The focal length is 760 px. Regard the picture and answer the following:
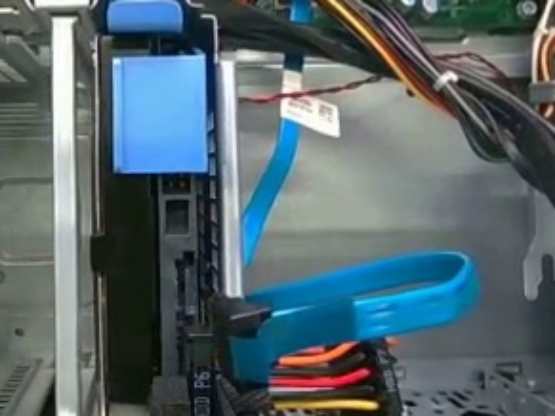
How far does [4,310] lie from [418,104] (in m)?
0.199

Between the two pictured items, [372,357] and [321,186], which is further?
[321,186]

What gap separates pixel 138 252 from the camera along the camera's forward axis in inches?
6.72

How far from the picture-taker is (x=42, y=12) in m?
0.162

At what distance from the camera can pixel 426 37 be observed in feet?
1.063

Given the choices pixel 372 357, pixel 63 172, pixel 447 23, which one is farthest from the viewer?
pixel 447 23

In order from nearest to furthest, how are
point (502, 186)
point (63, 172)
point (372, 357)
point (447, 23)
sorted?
point (63, 172)
point (372, 357)
point (447, 23)
point (502, 186)

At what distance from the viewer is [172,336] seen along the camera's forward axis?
0.173 meters

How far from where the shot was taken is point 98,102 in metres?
0.166

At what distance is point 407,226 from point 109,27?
0.207 meters

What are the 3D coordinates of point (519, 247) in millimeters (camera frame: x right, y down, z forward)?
(103, 16, 350)

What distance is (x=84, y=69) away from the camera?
17.2cm

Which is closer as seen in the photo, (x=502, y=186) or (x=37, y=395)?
(x=37, y=395)

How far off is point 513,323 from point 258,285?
0.366ft

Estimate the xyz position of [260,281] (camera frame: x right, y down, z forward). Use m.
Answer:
(-0.008, 0.031, 0.331)

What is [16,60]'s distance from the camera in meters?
0.231

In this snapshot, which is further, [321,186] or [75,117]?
[321,186]

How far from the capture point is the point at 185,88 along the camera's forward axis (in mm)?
167

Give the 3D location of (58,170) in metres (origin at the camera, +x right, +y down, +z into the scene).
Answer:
(-0.049, -0.008, 0.163)

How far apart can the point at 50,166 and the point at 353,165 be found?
13.1 centimetres

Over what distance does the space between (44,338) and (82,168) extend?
166 millimetres

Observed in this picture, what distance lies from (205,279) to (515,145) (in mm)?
134

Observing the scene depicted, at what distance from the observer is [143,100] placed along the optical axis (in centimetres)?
16.5
